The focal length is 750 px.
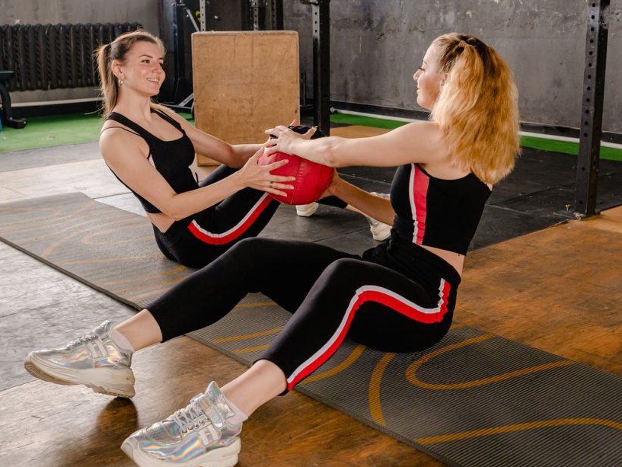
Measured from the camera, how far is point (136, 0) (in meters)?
9.03

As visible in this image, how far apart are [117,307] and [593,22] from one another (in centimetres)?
276

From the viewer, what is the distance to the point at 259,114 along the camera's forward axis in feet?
17.4

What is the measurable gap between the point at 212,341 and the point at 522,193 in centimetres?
274

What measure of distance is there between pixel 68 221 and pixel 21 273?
31.7 inches

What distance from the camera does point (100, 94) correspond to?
8.92m

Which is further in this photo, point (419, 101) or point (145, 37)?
point (145, 37)

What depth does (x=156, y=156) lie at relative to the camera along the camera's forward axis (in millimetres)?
2714

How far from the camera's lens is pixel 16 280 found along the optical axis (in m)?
3.08

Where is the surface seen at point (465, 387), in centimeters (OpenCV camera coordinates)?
(43, 43, 209)

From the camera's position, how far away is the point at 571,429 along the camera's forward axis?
6.19ft

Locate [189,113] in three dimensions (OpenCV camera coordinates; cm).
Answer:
(-135, -132, 823)

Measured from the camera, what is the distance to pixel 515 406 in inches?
78.6

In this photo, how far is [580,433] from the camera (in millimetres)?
1869

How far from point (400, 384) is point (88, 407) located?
87 cm

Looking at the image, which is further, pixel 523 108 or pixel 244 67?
pixel 523 108

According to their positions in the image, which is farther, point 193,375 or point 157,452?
point 193,375

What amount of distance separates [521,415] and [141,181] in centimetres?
145

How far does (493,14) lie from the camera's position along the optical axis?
6616 millimetres

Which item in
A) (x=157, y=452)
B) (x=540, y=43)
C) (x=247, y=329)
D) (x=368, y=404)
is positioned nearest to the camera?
(x=157, y=452)

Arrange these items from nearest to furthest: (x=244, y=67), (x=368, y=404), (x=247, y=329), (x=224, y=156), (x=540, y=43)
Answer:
(x=368, y=404)
(x=247, y=329)
(x=224, y=156)
(x=244, y=67)
(x=540, y=43)

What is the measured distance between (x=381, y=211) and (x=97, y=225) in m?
2.00

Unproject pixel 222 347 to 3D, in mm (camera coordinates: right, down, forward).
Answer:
(-282, 362, 2374)
